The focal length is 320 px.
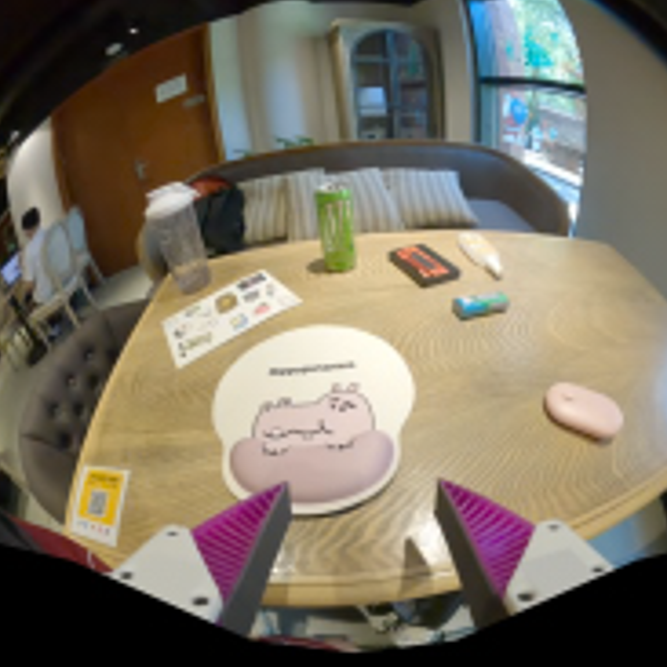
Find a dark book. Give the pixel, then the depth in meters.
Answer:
(424, 264), 0.511 meters

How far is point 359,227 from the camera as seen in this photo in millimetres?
1183

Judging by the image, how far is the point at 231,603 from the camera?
5.9 centimetres

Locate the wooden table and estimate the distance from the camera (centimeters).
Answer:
[493,366], 34.6 centimeters

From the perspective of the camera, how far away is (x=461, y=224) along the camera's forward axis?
1134mm

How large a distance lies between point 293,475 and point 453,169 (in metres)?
1.557

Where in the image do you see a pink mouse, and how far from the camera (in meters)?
(584,410), 0.256 meters

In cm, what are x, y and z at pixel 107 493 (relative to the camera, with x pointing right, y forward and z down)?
(-27.6, 26.8, 18.0)

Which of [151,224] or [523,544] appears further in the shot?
[151,224]

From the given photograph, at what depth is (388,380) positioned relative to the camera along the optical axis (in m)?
0.348

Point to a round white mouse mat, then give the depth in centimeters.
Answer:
(311, 420), 31.9 centimeters

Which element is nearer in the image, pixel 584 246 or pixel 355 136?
pixel 584 246

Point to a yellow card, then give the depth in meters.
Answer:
(100,501), 0.259 meters

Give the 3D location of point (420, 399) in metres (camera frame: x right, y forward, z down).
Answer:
(0.093, 0.327, 0.069)

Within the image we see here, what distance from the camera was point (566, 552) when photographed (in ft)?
0.196

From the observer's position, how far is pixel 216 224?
1.237 metres

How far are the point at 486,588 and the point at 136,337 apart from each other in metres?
0.597

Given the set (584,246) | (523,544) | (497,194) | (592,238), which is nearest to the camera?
(523,544)

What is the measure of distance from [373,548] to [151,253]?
1324 millimetres

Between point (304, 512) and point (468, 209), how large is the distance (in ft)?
4.147

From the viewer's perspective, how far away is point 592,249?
0.580m

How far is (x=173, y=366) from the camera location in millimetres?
420

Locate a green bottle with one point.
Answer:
(337, 227)
